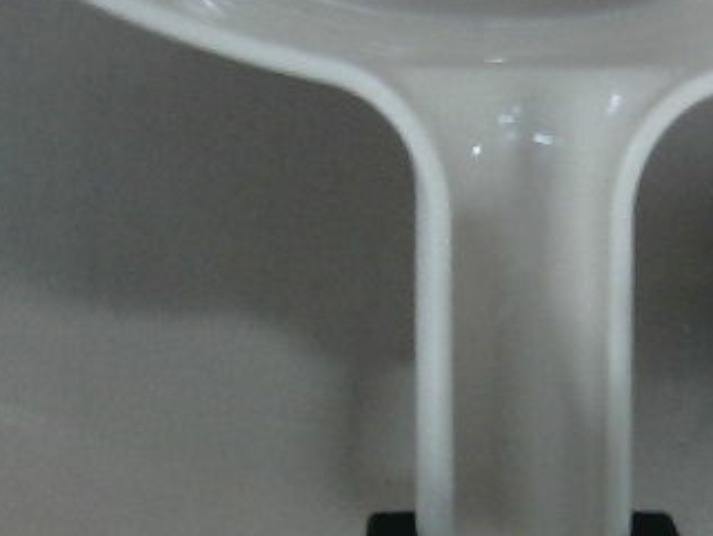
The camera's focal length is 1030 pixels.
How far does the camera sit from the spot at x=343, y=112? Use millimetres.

216 millimetres

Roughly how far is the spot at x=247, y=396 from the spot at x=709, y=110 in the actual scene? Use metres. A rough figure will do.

0.12 metres

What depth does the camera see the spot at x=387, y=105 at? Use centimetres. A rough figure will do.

15 centimetres

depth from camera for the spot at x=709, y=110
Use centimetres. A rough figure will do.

21 centimetres

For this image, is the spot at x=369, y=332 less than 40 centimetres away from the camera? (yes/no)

yes

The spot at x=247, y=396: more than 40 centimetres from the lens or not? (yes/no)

no

